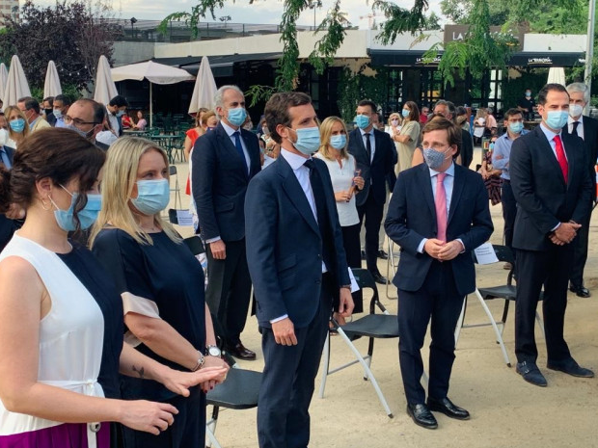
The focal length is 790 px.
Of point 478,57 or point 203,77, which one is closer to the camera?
point 478,57

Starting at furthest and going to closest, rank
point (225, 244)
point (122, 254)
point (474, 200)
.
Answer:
point (225, 244) > point (474, 200) > point (122, 254)

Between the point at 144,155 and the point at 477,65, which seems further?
the point at 477,65

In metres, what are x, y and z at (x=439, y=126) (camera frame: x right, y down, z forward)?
(0.89, -0.62, 5.03)

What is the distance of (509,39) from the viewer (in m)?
7.00

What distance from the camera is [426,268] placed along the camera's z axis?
4986 mm

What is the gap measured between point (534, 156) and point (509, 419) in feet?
6.21

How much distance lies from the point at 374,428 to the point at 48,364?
319 cm

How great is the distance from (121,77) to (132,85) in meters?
14.1

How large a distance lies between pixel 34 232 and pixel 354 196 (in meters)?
5.47

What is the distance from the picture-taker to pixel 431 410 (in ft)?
17.4

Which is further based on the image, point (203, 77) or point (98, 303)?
point (203, 77)

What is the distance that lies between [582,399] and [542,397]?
270 millimetres

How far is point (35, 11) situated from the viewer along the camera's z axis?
37.7 metres

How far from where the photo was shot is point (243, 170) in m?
6.16

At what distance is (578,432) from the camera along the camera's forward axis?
5.05 metres

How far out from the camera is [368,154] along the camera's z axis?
8.83 m

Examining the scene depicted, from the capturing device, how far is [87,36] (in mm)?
36826

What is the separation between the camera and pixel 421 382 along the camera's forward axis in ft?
19.0

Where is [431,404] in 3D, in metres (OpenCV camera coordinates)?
(0.89, 1.21, 5.29)

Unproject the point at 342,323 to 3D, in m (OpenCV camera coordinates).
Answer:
(0.25, 0.56, 4.49)

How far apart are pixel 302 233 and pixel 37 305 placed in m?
1.97

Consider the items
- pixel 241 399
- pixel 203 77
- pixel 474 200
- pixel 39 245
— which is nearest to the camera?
pixel 39 245
